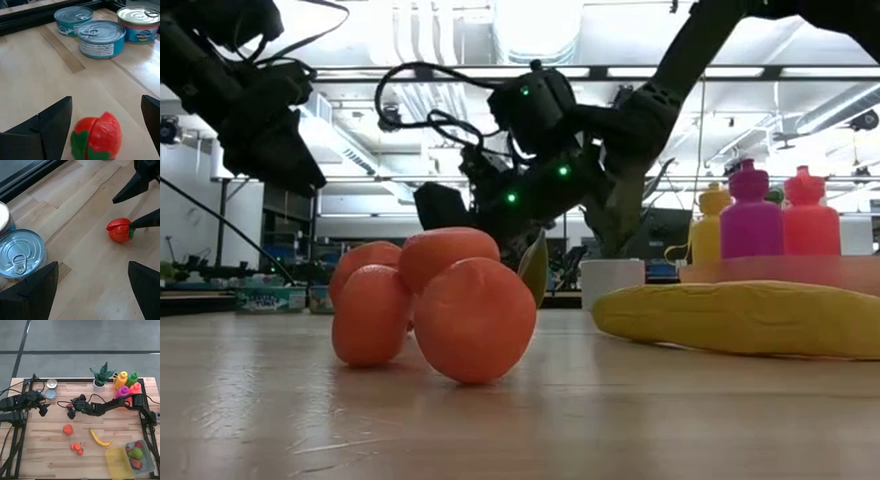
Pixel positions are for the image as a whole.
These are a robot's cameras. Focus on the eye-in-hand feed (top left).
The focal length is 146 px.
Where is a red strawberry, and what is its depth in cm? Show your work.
Position in the image: (97, 136)
Opposite edges: (70, 135), (122, 135)
Size in pixels = 122 − 70 = 52 px
Physical size ≈ 4.4 cm
Depth = focal length × physical size ÷ size in pixels = 146 × 4.4 ÷ 52 = 12.4 cm
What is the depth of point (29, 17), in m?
0.347
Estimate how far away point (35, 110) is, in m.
0.181
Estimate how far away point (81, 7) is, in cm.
33.5
